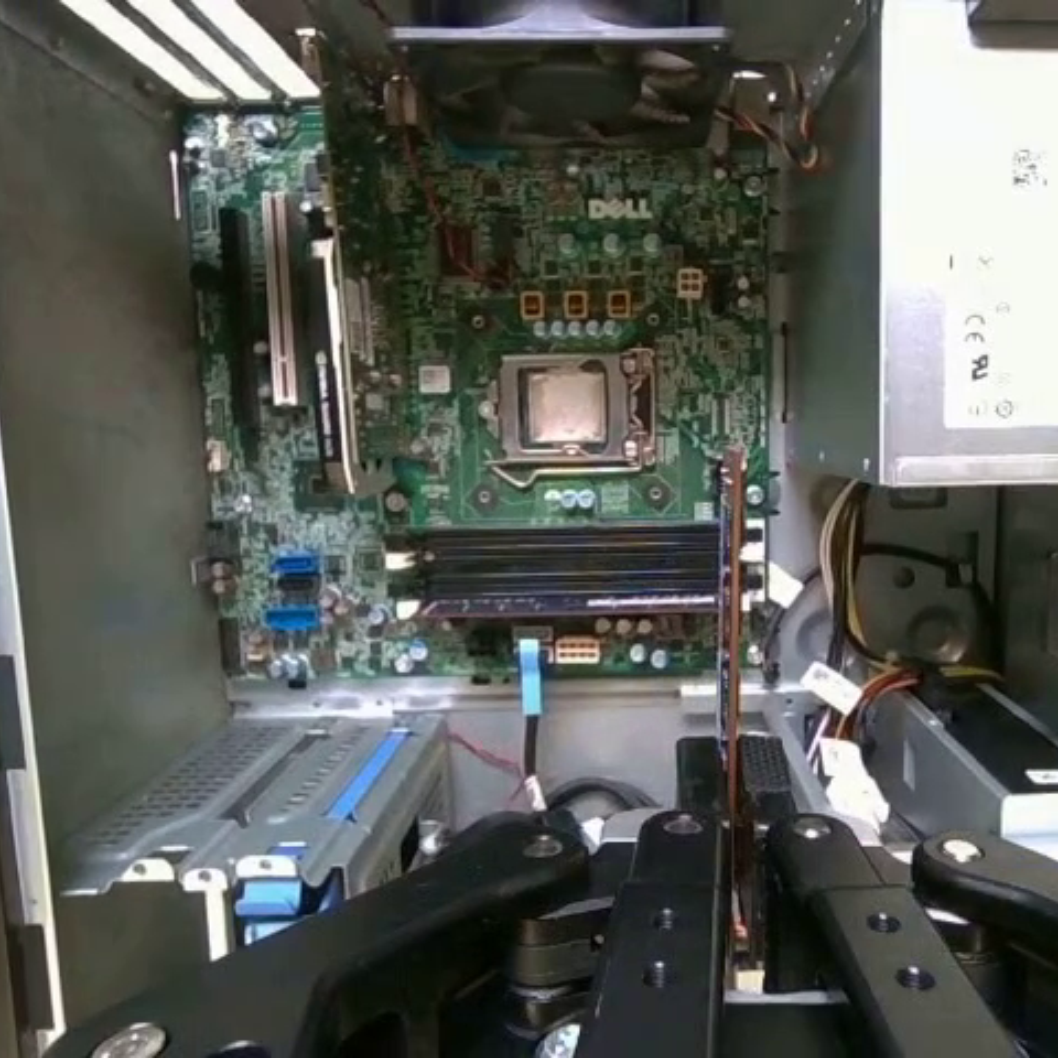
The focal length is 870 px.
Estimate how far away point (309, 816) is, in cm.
29.4
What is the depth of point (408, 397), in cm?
37.6
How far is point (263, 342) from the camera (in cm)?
36.2
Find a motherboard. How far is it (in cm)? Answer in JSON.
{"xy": [486, 362], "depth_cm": 37.5}
